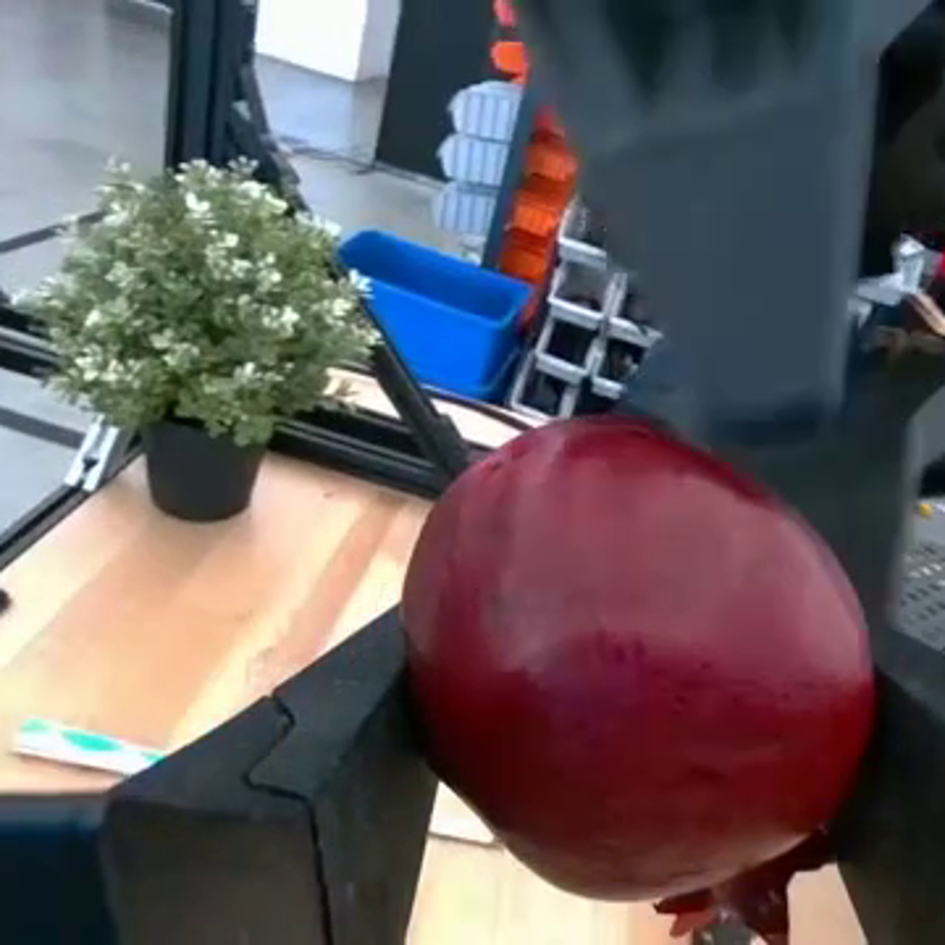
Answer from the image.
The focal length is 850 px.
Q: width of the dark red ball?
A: approx. 46 mm
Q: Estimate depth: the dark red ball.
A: approx. 68 mm
